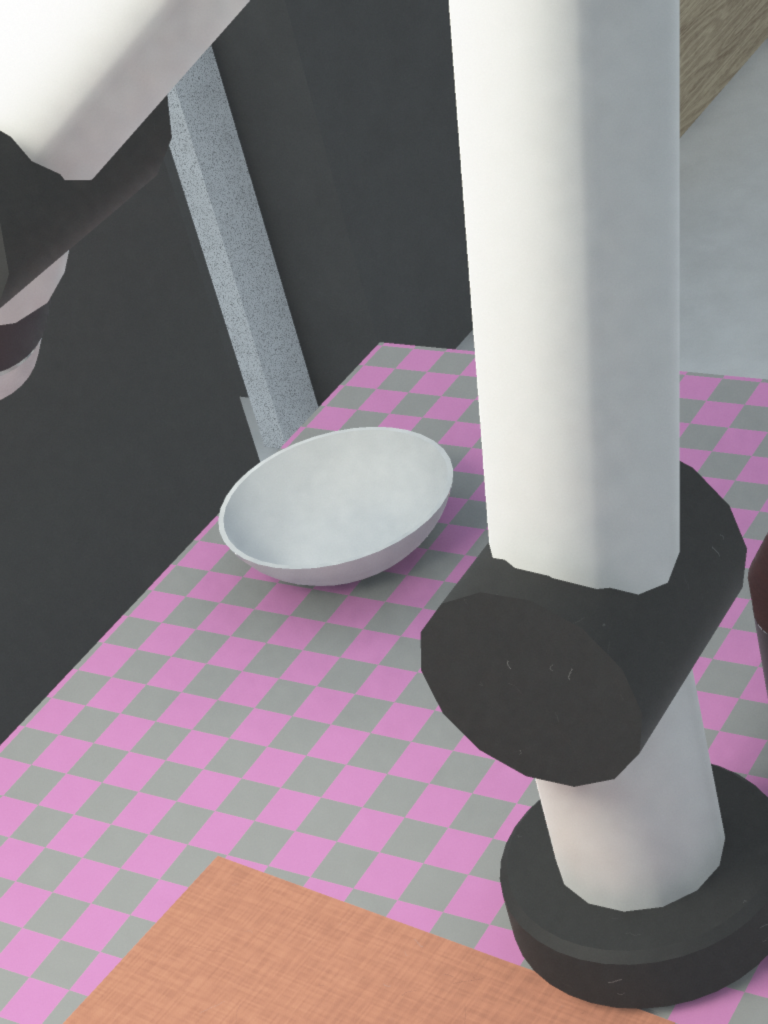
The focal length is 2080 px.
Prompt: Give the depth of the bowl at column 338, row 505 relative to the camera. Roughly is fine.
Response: It's 1.24 m away.

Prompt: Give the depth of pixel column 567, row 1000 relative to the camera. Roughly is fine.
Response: It's 0.89 m away.

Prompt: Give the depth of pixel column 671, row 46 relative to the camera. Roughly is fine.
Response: It's 0.66 m away.

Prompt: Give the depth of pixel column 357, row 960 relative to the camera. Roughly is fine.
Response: It's 0.94 m away.

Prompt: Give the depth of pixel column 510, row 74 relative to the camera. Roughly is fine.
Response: It's 0.65 m away.

